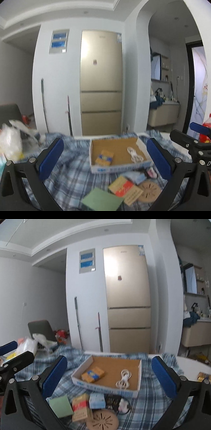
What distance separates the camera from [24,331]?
194.5 centimetres

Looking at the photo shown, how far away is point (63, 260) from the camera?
7.474ft

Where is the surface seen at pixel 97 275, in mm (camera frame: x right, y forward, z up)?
(-150, 1619, 872)

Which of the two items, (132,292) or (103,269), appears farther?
(103,269)

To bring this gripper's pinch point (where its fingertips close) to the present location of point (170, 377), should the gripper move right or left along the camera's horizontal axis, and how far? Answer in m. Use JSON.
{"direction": "right", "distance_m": 0.048}

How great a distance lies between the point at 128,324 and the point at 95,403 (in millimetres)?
1040

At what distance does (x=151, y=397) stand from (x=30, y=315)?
2.975 m

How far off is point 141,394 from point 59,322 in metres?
3.627

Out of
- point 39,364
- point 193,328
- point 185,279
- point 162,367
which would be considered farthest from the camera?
point 185,279

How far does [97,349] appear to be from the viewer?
6.295 ft

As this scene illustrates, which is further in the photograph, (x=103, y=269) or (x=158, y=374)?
(x=103, y=269)

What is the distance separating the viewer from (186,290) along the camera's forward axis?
1331 mm

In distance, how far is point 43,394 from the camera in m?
0.051

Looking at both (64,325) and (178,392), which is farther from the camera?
(64,325)

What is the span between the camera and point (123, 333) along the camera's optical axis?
1205 mm

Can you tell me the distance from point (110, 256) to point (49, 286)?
2.677 metres

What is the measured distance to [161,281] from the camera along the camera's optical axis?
4.039ft

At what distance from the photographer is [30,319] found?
7.160 ft

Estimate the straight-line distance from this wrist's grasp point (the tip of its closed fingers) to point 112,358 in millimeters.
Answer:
338

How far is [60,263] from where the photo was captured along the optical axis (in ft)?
8.051

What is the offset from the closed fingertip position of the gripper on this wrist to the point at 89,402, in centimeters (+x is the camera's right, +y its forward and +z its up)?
(-5.1, 7.8, -17.0)

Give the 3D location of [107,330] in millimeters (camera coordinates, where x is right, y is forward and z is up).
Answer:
(39, 1789, -112)

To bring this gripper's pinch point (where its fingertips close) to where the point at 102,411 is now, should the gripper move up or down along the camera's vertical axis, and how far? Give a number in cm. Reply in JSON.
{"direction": "down", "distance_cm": 18.7}

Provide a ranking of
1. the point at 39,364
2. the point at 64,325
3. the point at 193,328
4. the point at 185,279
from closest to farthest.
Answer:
1. the point at 39,364
2. the point at 193,328
3. the point at 185,279
4. the point at 64,325

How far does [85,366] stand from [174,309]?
1223mm

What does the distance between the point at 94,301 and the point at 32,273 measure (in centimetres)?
221.3

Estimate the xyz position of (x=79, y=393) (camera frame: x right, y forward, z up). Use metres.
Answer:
(-0.092, 0.275, -0.233)
